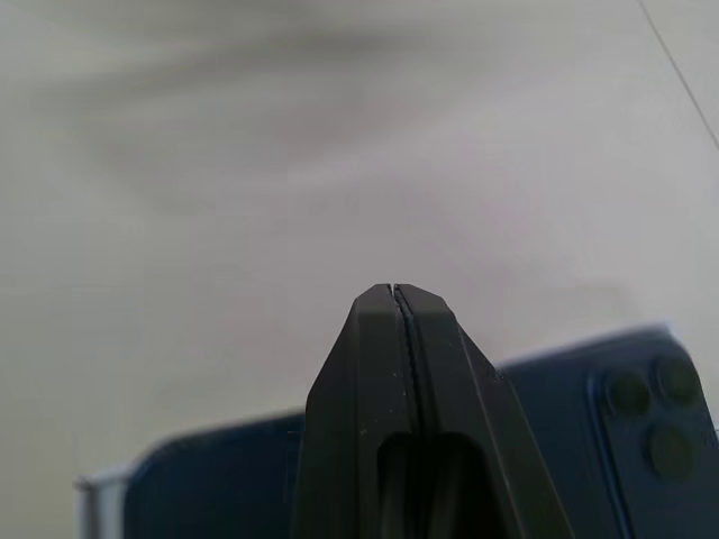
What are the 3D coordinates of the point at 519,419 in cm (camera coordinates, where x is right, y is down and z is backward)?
(2.4, 2.1, -6.3)

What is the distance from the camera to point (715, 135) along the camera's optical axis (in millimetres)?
210

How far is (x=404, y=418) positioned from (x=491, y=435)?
0.012 metres

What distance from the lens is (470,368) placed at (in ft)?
0.220

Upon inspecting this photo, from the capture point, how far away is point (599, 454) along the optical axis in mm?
113

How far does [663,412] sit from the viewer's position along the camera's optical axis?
0.395 feet

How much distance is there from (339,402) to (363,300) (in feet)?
0.080

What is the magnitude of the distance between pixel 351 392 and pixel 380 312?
0.060 feet

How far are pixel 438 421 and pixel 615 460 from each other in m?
0.084

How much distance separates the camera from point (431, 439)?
58 mm

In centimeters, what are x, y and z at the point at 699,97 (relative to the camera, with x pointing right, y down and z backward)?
(17.1, -8.6, -21.7)

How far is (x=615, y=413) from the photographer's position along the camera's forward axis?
11.7 centimetres

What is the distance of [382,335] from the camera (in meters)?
0.072

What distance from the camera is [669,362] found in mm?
126

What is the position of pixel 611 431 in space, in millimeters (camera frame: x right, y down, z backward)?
(68, 43, -116)

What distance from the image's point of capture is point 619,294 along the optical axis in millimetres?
162
